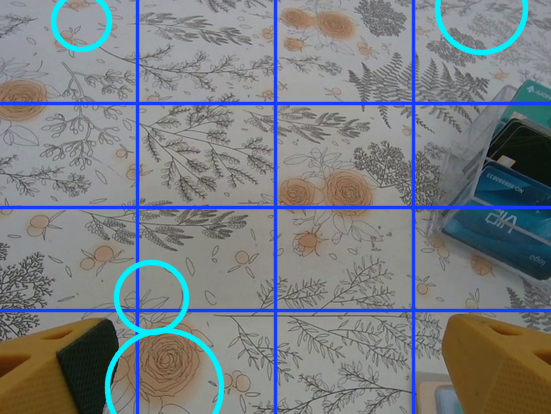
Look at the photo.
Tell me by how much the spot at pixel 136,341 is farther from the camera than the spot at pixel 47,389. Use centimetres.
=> 13.4
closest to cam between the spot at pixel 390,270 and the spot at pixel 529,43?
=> spot at pixel 390,270
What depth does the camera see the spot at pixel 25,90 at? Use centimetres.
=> 25.9
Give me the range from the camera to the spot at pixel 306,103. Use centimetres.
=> 29.9
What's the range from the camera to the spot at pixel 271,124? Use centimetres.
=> 28.4
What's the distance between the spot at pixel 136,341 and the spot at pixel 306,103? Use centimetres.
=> 22.7
